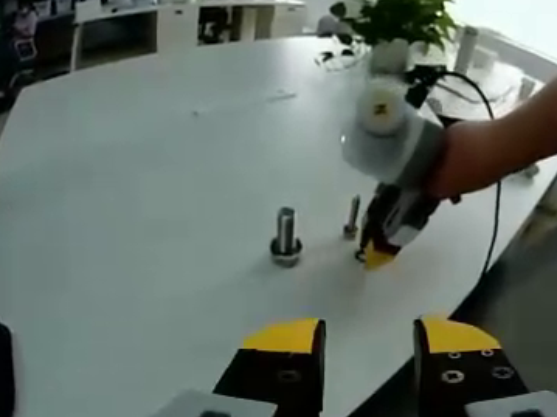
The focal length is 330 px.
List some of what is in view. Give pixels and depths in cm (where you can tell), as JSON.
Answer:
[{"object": "cable", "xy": [480, 90]}, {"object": "stud", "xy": [286, 236], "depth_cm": 34.8}, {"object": "potted plant", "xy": [393, 14], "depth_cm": 86.0}]

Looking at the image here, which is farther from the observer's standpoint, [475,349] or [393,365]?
[393,365]

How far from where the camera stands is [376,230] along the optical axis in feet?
1.091

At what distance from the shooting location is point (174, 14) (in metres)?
2.578

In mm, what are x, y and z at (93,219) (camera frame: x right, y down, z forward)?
(-264, 21, 412)

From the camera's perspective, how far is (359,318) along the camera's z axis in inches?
12.35

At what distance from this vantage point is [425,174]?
26.0 centimetres

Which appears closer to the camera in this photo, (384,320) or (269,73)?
(384,320)

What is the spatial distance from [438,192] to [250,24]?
389.8 cm

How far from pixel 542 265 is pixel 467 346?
30.3cm

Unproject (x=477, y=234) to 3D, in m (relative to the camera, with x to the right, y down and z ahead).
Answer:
(0.276, 0.043, 0.402)

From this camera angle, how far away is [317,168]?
0.524 meters

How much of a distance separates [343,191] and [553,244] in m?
0.298

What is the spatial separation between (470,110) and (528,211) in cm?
48.3

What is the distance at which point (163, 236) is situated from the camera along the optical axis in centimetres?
39.7

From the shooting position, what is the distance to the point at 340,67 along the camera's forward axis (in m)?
0.996

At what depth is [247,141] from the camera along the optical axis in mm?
578

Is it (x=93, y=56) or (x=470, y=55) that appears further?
(x=93, y=56)
